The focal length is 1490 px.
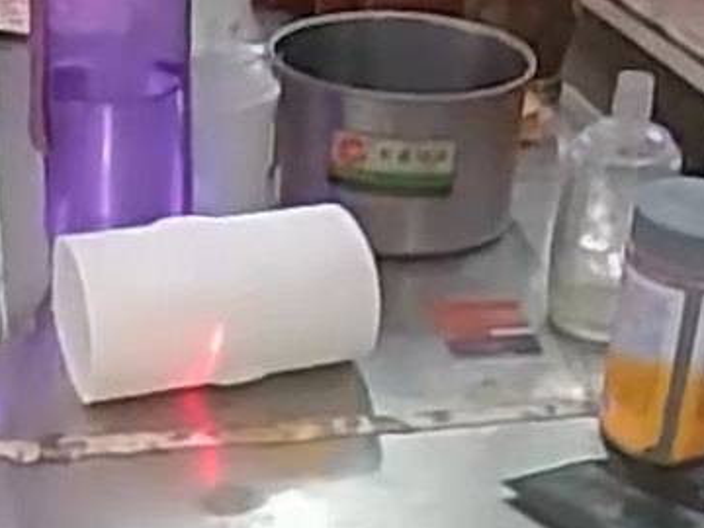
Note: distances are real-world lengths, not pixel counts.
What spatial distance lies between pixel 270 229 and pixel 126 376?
9.3cm

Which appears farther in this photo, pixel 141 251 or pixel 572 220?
pixel 572 220

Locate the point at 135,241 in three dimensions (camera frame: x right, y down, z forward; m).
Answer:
(-0.095, -0.010, 0.652)

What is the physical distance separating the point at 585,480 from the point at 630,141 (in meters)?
0.160

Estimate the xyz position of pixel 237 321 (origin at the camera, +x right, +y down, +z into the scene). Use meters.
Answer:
(-0.049, 0.025, 0.637)

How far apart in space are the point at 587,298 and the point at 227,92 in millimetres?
201

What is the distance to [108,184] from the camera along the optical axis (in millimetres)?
732

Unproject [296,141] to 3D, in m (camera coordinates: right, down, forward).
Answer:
(-0.035, -0.078, 0.946)

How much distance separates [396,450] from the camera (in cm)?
62.5

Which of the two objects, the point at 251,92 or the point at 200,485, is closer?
the point at 200,485

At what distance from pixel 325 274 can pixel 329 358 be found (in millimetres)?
39

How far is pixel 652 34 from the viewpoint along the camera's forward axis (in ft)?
3.370

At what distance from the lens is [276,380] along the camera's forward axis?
2.166ft

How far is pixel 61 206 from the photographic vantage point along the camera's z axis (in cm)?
74.4

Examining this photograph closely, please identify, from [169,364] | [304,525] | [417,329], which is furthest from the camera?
[417,329]

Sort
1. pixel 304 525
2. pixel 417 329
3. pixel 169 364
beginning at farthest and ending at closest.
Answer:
pixel 417 329 > pixel 169 364 > pixel 304 525

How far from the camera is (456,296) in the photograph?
0.747m

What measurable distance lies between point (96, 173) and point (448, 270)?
19.1cm

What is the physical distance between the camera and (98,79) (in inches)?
27.46

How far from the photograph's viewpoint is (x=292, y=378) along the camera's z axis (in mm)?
664

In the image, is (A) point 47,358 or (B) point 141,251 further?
(A) point 47,358

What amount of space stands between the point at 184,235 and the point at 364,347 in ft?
0.307

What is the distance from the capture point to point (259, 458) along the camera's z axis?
62.0 cm
